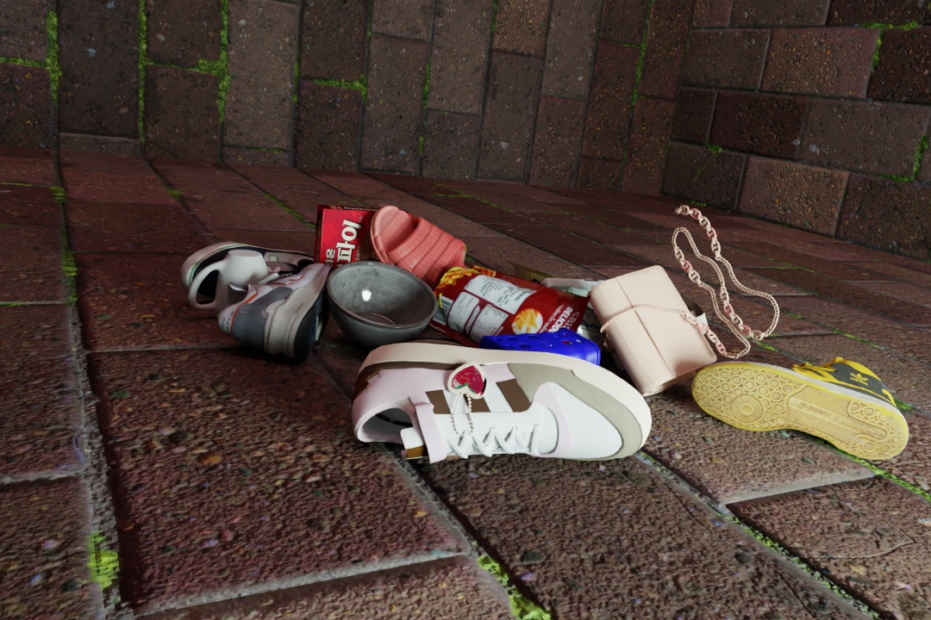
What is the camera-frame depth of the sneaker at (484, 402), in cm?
75.0
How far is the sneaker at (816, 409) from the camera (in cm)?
95.1
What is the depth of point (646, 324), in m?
1.125
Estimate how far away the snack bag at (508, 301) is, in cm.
103.6
